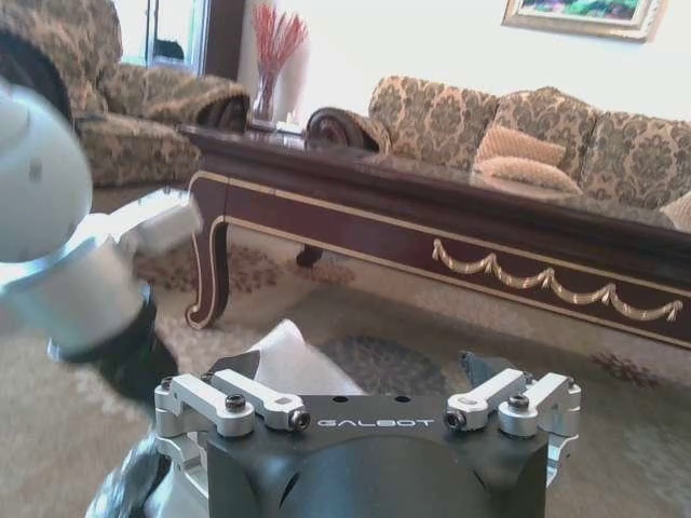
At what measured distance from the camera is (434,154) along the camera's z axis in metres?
2.543

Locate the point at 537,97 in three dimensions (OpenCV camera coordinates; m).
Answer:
(1.141, -0.951, 2.429)

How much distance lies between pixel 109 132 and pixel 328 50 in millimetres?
2150

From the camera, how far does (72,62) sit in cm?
157.1

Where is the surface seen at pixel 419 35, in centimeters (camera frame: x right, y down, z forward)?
(52.2, -149.3, 276.3)

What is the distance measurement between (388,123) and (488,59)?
77.2 cm

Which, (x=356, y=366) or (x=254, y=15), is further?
(x=254, y=15)

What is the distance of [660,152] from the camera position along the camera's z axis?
2.206 m

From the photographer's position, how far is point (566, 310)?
0.826 m

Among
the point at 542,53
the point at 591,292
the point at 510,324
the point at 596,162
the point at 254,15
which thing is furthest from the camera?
the point at 254,15

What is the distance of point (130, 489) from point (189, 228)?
0.588 feet

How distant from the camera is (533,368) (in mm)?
1254

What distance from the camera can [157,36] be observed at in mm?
2988

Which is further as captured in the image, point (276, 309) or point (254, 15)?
point (254, 15)

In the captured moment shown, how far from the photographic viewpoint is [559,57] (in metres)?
2.540

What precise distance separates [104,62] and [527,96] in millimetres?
2211

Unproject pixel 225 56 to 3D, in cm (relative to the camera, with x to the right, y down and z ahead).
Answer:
(-82.9, -148.3, 303.5)

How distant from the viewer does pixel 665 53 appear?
7.784ft

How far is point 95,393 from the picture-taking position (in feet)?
2.683

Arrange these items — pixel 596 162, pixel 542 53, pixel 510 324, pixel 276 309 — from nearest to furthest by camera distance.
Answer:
1. pixel 276 309
2. pixel 510 324
3. pixel 596 162
4. pixel 542 53

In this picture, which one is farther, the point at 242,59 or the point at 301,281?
the point at 242,59

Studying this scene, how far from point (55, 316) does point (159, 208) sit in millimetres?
92

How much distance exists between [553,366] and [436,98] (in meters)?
1.804
